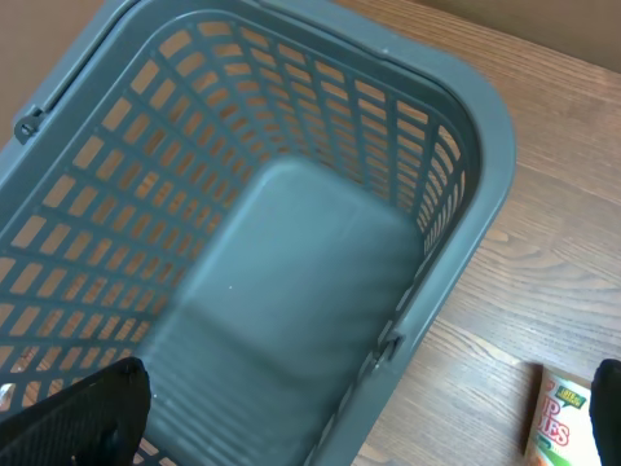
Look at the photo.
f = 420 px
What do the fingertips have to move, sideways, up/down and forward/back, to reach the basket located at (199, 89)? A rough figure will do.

6in left, 1in up and 12in forward in the hand's frame.

